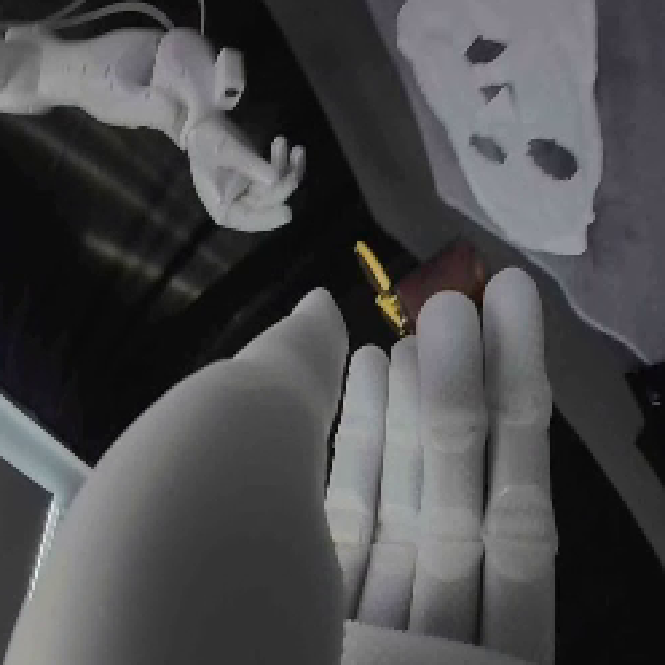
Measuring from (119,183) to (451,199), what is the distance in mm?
1071

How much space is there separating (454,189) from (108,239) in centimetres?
116.6

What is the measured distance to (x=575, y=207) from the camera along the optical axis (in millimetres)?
235

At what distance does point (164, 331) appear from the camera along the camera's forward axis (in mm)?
1347

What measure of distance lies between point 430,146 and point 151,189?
1002 millimetres

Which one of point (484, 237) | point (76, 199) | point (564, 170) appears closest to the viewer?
point (564, 170)

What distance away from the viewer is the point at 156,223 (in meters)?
1.16

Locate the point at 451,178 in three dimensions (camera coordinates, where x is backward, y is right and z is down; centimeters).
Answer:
(-42.0, 14.2, -15.0)

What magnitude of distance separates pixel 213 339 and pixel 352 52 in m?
1.06

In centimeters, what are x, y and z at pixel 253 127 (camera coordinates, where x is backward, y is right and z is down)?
(-105.5, -22.2, -51.1)

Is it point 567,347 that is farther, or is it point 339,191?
point 339,191

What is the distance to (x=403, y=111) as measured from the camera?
0.45m

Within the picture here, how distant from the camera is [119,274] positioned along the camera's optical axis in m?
1.20

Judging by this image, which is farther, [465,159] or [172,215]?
[172,215]

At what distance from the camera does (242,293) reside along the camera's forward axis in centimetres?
130.5

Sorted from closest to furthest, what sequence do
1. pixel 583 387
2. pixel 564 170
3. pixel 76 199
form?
pixel 564 170
pixel 583 387
pixel 76 199

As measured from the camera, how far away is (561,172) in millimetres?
232

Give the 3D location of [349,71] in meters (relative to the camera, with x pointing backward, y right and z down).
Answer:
(-0.516, 0.035, -0.319)

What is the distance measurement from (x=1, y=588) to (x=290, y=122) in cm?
178.5

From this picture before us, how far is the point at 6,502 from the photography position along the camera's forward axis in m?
1.09

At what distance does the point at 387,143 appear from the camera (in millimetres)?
570

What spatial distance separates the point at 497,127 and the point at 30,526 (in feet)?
6.17
